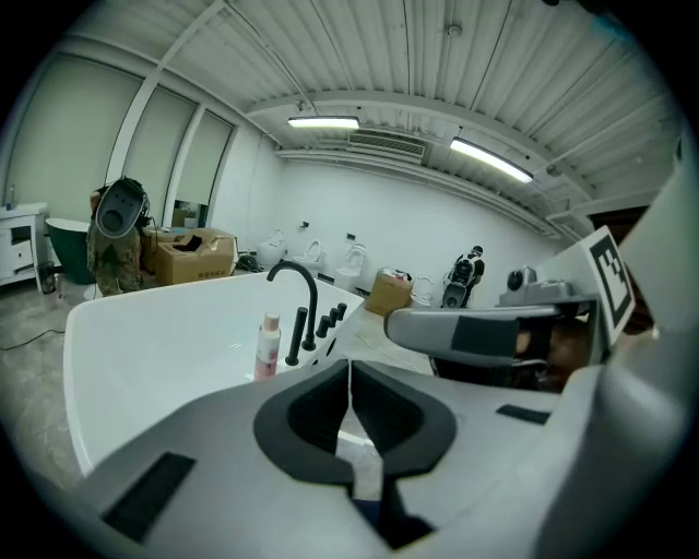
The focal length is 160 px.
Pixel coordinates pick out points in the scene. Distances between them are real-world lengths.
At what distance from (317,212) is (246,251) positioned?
1.915 metres

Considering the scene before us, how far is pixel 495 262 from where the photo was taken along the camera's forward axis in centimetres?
275.4

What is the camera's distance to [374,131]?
87.44 inches

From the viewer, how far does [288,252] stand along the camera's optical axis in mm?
3852

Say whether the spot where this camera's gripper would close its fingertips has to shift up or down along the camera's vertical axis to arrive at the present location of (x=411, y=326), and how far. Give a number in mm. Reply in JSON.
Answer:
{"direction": "up", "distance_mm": 23}

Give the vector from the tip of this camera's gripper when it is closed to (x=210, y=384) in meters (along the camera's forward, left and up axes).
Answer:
(0.550, 0.784, -0.529)

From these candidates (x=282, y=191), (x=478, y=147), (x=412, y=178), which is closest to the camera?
(x=478, y=147)

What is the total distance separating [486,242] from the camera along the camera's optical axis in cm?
275.9

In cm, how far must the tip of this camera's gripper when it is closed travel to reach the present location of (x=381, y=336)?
215.2

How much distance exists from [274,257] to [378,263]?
2.276 m

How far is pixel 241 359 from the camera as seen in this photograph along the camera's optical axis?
2.956 feet

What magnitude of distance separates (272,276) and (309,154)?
3.736m

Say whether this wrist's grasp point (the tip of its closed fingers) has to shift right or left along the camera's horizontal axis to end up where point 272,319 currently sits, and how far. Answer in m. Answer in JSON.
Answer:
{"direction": "left", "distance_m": 0.166}

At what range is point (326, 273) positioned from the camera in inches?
144.87

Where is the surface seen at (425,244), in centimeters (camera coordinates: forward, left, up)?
(309.2, -150.7, 73.0)

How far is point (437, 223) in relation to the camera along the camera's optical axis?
2978mm

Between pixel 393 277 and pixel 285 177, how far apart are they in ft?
12.000

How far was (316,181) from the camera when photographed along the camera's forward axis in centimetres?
348.7

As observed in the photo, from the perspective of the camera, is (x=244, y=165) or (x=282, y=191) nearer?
(x=244, y=165)

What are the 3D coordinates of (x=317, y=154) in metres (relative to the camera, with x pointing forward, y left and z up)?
(2.982, 0.696, 2.689)

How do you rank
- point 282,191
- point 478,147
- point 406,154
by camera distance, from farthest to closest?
point 282,191
point 406,154
point 478,147

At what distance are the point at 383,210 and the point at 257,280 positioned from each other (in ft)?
9.472

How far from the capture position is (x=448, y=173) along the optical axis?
8.895 feet

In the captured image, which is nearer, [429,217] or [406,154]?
[406,154]

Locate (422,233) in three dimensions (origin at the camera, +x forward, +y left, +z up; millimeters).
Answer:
(3082, -1443, 950)

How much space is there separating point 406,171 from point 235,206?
3.511m
